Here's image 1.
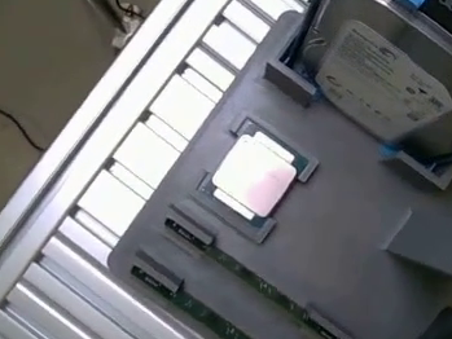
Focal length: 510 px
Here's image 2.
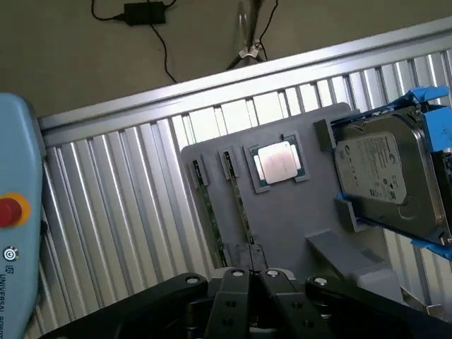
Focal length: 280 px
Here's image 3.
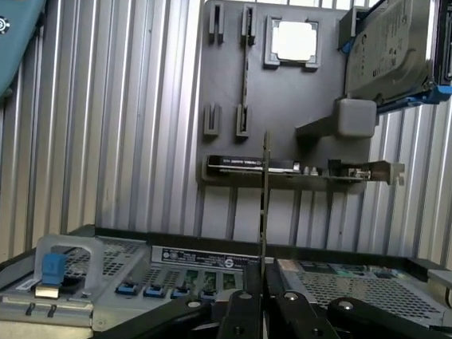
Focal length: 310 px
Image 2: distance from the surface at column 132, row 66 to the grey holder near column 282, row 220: 107 centimetres
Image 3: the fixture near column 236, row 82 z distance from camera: 37 centimetres
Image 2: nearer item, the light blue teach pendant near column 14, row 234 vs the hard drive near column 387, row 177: the hard drive
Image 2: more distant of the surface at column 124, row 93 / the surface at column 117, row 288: the surface at column 124, row 93
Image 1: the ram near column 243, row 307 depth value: 33 centimetres
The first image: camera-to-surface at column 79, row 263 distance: 34 centimetres
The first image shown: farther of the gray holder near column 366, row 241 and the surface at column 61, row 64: the surface at column 61, row 64
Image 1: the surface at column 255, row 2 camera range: 35 centimetres
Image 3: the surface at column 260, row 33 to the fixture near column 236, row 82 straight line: 6 centimetres
